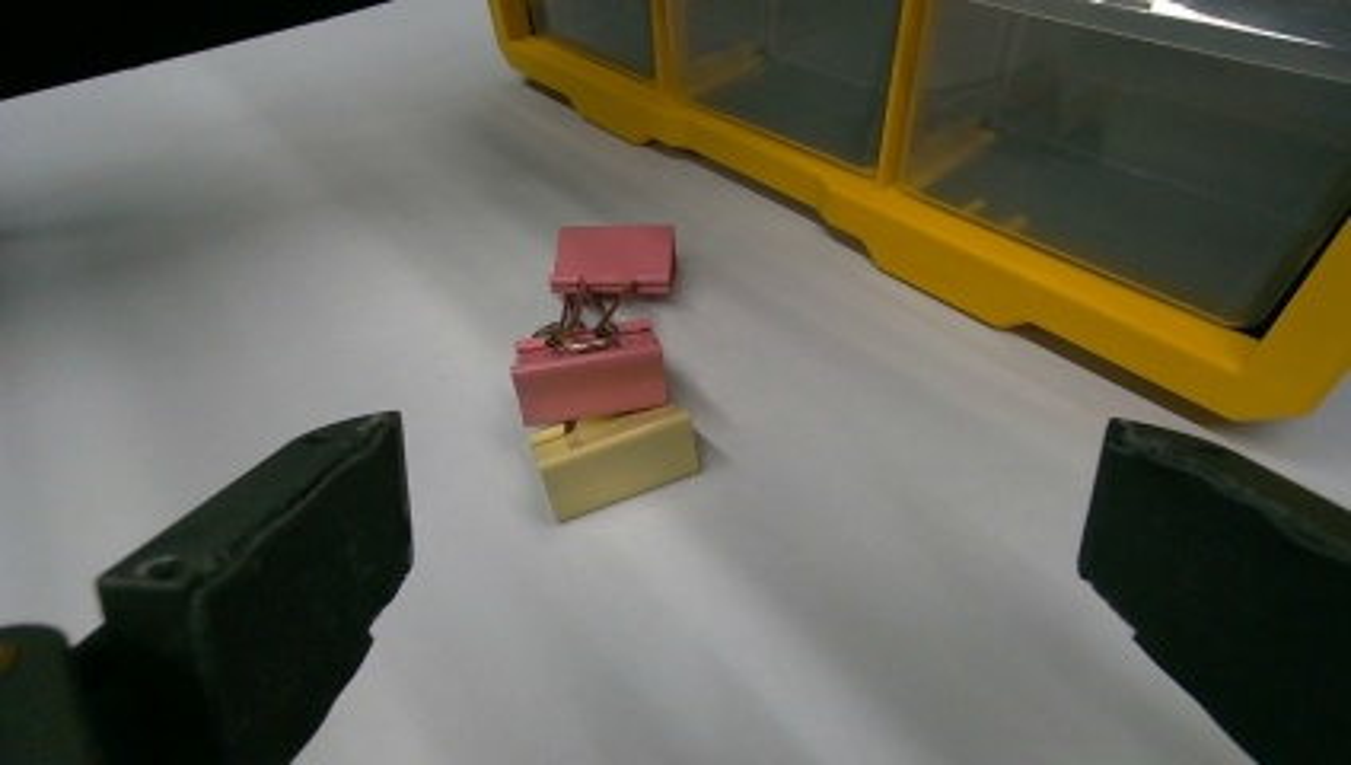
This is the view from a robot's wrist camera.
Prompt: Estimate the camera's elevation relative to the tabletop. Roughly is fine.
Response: 6 in.

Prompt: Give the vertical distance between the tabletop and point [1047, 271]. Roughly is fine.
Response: 1 in.

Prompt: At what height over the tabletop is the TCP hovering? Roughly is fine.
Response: 3 in.

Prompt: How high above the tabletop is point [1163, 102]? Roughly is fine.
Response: 3 in.

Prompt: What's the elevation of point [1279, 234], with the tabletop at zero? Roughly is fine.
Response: 2 in.

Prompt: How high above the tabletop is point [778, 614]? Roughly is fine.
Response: 0 in.

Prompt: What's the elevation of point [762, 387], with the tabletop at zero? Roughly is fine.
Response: 0 in.

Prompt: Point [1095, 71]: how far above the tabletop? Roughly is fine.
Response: 3 in.

